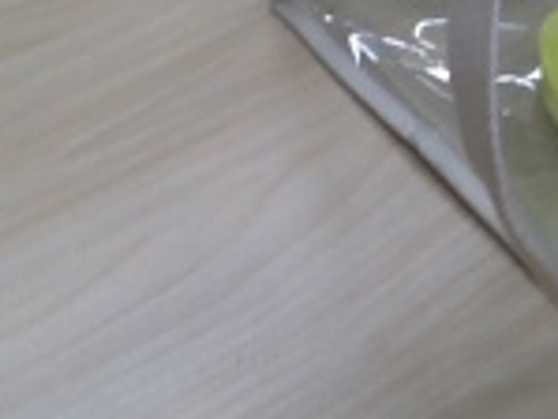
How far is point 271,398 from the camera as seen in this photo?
10.33 inches

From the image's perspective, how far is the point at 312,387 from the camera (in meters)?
0.265

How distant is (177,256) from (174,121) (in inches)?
2.44

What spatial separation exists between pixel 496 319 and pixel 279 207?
0.087 metres

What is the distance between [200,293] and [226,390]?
37 mm

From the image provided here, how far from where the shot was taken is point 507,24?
1.188 feet

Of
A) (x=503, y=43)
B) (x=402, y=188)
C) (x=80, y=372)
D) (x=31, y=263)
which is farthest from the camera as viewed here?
(x=503, y=43)

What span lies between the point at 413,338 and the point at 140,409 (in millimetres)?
94

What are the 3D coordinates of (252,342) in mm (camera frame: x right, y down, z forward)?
(-9, 45, 273)

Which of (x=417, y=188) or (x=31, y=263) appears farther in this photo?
(x=417, y=188)

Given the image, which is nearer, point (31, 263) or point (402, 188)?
point (31, 263)

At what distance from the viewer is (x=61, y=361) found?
0.874ft

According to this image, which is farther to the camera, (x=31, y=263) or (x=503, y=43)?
(x=503, y=43)

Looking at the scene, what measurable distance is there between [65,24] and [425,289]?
0.191 metres

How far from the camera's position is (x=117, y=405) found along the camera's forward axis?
25.9 cm

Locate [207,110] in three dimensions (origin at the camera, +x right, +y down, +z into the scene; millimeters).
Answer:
(-29, -40, 328)

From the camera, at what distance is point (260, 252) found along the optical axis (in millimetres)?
293

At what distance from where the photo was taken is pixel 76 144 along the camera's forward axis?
1.038 ft

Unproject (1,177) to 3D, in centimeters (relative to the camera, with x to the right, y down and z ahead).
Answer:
(-10.5, -1.2, 30.7)

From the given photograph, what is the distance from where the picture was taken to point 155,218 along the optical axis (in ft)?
0.981

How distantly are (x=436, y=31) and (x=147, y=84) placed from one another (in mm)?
126

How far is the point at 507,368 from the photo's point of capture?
0.271 m

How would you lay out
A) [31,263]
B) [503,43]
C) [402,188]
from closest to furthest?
[31,263], [402,188], [503,43]
